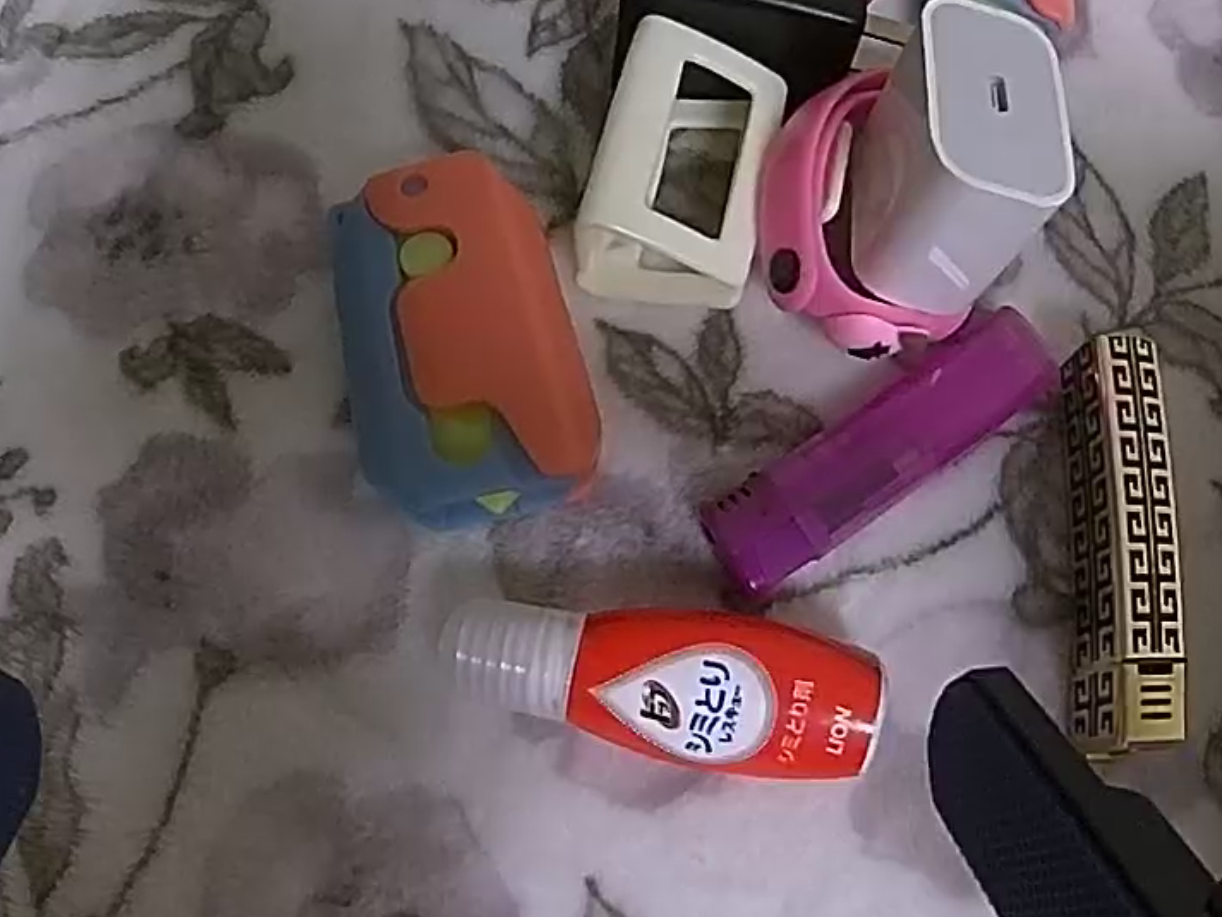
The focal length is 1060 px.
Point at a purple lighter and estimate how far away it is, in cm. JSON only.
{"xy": [879, 454], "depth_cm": 18.5}
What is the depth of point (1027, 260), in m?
0.21
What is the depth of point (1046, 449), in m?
0.19
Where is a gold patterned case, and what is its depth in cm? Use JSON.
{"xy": [1131, 545], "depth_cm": 16.3}
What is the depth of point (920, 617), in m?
0.18
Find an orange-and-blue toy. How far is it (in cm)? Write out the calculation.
Pixel: (467, 351)
Edge pixels: (343, 369), (568, 313)
Span in pixels = sqrt((568 - 343)^2 + (369 - 313)^2) = 232 px
Real span: about 4.3 cm
Distance = focal length * real span / span in pixels = 1060 * 4.3 / 232 = 19.6 cm
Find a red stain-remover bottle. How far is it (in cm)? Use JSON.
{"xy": [665, 694], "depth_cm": 16.3}
